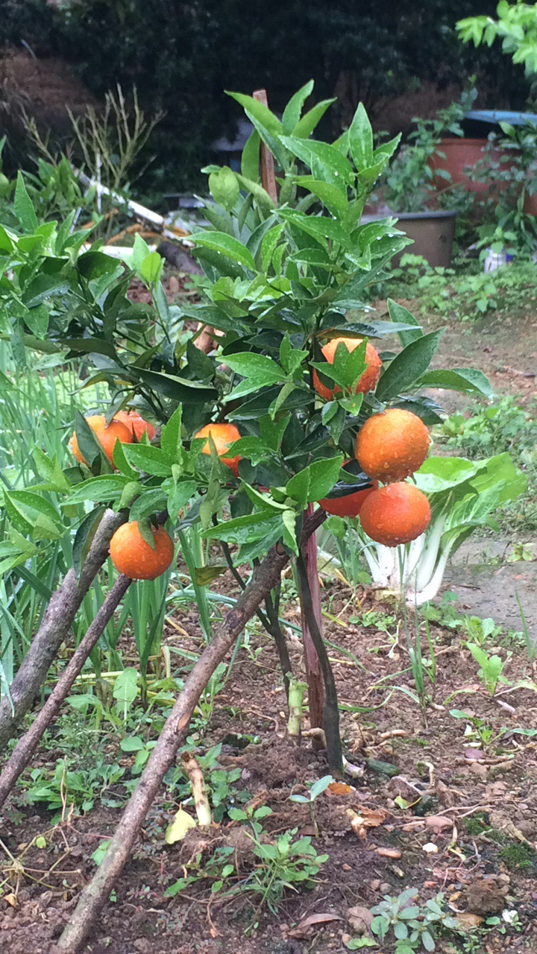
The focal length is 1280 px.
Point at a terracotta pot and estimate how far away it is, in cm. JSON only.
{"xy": [463, 162], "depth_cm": 461.3}
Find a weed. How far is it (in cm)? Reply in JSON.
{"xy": [265, 868], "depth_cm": 116.9}
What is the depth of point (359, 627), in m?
1.645
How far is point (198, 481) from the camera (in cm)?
99.6
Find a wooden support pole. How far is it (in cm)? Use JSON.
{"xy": [267, 157], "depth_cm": 120.8}
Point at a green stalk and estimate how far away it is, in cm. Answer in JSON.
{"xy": [327, 675], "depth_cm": 120.2}
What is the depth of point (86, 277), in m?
1.029
